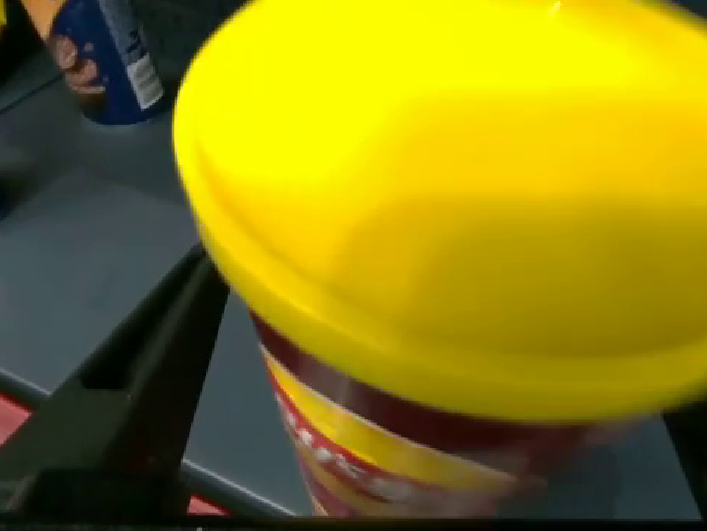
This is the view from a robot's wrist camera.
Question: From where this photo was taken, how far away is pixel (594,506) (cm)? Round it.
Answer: 21 cm.

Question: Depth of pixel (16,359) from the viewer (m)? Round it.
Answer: 0.26 m.

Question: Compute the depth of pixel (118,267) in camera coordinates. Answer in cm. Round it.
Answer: 30 cm.

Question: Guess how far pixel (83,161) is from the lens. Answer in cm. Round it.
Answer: 36 cm.

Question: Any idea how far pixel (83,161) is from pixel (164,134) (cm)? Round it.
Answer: 6 cm.

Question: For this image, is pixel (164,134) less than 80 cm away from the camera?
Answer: Yes.

